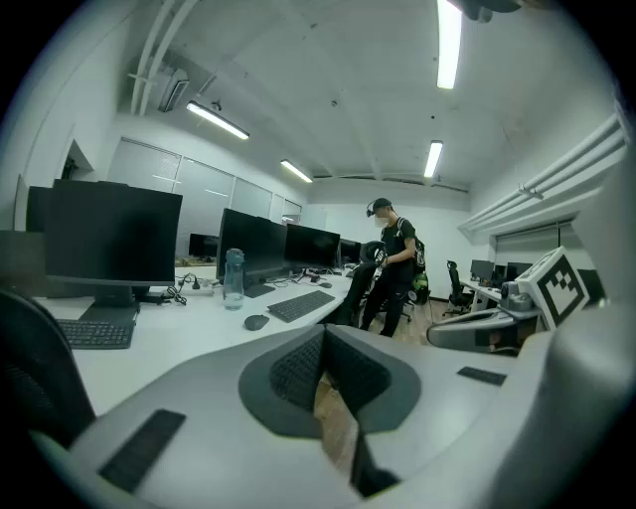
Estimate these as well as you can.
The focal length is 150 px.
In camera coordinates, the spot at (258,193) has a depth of 3.45 meters.
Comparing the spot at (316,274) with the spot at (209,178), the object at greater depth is the spot at (209,178).
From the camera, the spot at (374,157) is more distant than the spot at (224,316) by 2.72 meters.
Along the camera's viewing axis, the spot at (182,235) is 2.12 meters out.
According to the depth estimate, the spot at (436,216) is 3.48 meters from the camera.
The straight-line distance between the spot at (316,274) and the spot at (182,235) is 2.58 meters.
